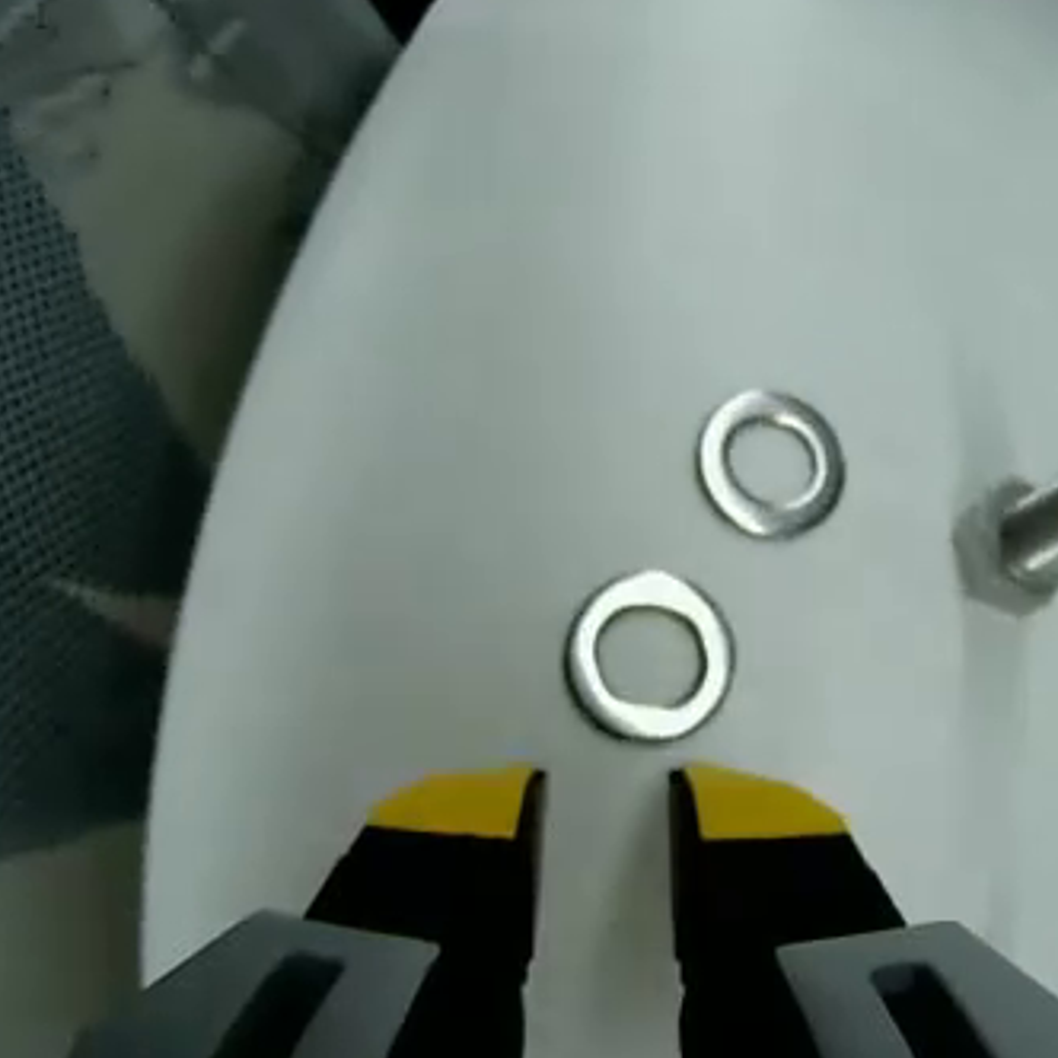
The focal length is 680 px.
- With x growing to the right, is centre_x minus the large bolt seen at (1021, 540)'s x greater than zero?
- no
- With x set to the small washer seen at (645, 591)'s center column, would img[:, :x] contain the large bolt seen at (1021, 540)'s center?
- no
